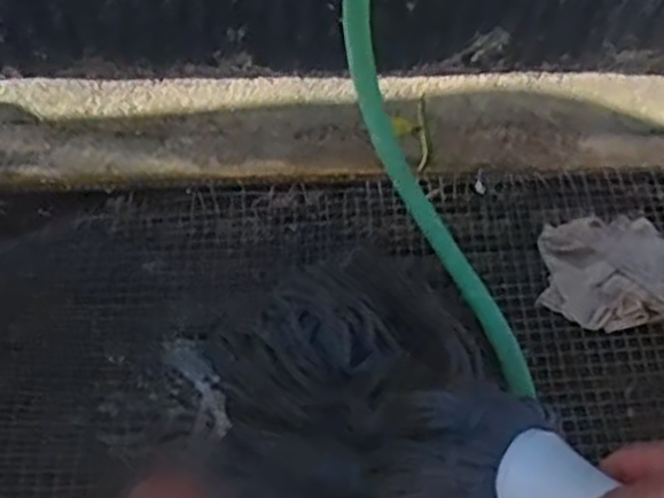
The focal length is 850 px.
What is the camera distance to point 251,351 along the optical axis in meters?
0.635

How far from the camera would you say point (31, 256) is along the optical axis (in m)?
0.738

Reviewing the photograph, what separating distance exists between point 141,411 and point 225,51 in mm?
361

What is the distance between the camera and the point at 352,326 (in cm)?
65.1

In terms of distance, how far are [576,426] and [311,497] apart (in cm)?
24.2

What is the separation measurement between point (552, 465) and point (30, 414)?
0.378 meters

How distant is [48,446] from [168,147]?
32.0 cm

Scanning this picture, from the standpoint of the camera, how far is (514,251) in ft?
2.596

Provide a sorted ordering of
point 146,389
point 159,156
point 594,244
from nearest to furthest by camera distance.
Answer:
1. point 146,389
2. point 594,244
3. point 159,156

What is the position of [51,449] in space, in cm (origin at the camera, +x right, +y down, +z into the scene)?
(-20.7, 14.7, 62.7)

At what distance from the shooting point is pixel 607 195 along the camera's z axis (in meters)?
0.838

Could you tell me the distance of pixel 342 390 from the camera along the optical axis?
616 mm

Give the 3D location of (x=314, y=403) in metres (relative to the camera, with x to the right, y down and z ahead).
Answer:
(-0.012, 0.110, 0.610)

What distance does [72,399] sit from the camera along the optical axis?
0.650 m

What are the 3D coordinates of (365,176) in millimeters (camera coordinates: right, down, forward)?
(32, -71, 831)

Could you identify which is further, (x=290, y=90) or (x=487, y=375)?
(x=290, y=90)

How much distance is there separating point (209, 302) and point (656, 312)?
389 mm

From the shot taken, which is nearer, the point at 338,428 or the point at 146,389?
the point at 338,428

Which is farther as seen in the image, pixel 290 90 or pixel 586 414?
pixel 290 90

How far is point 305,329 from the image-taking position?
2.126ft

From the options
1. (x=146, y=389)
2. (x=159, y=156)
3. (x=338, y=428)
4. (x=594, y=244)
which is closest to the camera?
(x=338, y=428)

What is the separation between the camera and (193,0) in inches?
30.19

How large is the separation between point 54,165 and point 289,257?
0.246 meters
